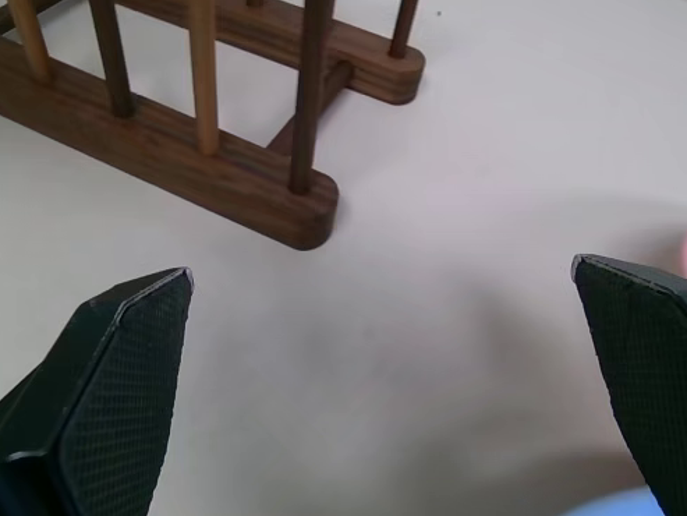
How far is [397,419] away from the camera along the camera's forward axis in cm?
16.3

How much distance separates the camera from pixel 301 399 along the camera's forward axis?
0.163 metres

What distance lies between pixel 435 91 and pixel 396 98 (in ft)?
0.088

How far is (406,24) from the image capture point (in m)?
0.238

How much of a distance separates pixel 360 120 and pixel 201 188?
8.8cm

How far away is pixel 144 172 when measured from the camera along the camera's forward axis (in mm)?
208

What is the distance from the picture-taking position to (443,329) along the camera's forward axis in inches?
7.13

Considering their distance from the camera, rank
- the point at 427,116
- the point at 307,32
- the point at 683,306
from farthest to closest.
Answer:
the point at 427,116
the point at 307,32
the point at 683,306

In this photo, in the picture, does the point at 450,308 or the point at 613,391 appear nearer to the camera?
the point at 613,391

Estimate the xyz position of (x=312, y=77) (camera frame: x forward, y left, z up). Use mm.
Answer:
(156, 9, 52)

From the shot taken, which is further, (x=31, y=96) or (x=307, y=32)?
(x=31, y=96)

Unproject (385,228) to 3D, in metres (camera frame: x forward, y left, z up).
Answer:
(0.207, -0.016, 0.011)

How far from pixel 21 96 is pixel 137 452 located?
0.629 ft

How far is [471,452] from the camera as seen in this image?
0.521 ft

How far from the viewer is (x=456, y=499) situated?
5.93 inches

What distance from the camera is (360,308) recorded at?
18.4 cm

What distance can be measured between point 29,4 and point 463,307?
185 mm

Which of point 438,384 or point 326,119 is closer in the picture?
point 438,384

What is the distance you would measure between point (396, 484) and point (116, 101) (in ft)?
0.529

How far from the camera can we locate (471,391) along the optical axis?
0.169m

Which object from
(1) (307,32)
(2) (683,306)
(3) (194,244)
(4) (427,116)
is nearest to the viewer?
(2) (683,306)

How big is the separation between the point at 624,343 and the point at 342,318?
0.104 m

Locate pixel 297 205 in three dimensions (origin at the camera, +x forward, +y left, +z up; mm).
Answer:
(183, 15, 17)
